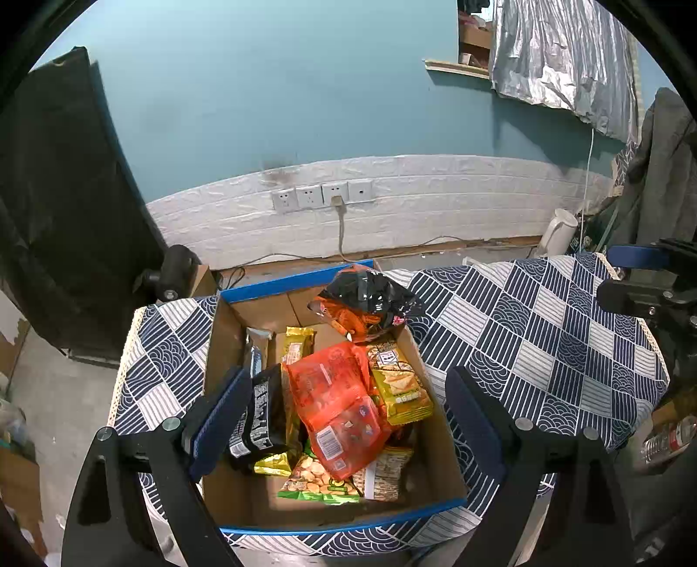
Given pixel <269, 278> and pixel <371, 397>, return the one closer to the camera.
pixel <371, 397>
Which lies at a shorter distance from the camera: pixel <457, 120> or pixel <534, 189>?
pixel <457, 120>
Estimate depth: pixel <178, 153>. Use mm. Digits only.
649
